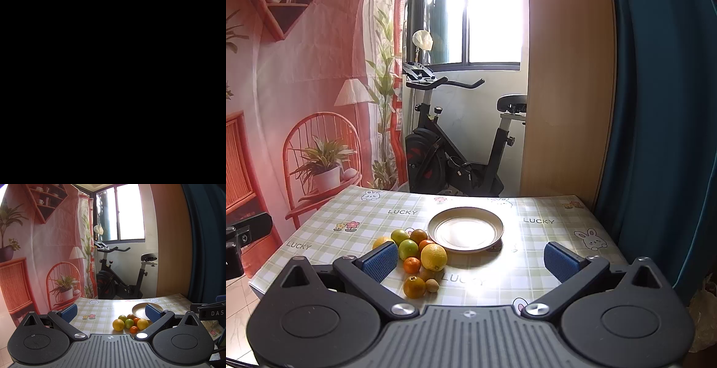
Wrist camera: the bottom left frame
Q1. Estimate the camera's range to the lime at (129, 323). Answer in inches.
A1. In camera coordinates, the lime at (129, 323) has a depth of 18.0 inches.

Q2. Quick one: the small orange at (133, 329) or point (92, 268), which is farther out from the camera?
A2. For point (92, 268) versus the small orange at (133, 329), the deeper object is point (92, 268).

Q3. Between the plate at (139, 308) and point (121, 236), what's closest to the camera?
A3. Of the plate at (139, 308) and point (121, 236), the one in front from the camera's view is the plate at (139, 308).

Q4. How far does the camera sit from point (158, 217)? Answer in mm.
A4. The depth of point (158, 217) is 714 millimeters.

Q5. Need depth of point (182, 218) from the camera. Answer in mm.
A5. The z-distance from the camera to point (182, 218) is 605 millimeters.

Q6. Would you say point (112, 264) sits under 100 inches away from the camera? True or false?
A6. True.

